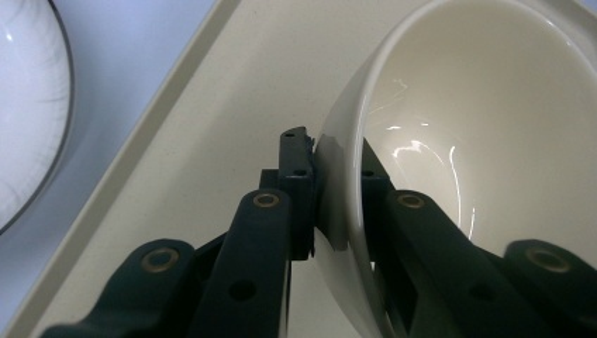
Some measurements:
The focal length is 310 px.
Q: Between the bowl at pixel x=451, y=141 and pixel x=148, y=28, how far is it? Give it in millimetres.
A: About 179 mm, straight-line.
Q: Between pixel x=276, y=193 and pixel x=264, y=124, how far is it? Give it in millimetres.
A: About 114 mm, straight-line.
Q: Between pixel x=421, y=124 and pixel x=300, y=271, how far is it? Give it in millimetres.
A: About 108 mm, straight-line.
